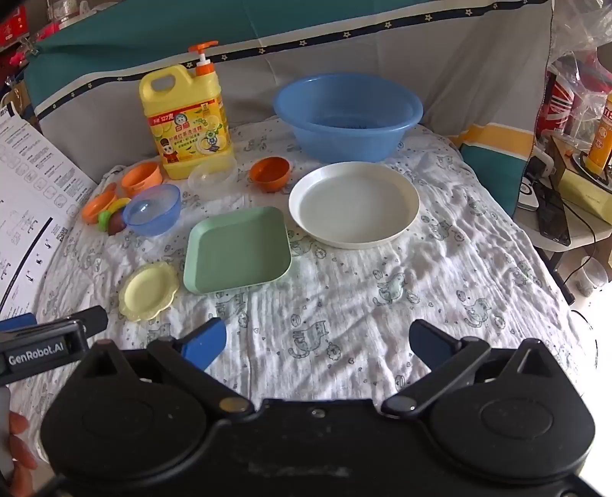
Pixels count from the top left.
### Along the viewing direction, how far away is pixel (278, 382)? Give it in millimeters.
256 millimeters

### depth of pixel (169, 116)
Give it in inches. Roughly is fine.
16 inches

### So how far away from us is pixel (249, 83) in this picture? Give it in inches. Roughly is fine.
22 inches

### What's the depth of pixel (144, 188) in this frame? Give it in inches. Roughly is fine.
18 inches

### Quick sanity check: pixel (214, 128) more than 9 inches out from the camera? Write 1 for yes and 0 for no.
1

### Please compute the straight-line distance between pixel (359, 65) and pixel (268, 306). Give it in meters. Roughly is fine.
0.54 meters

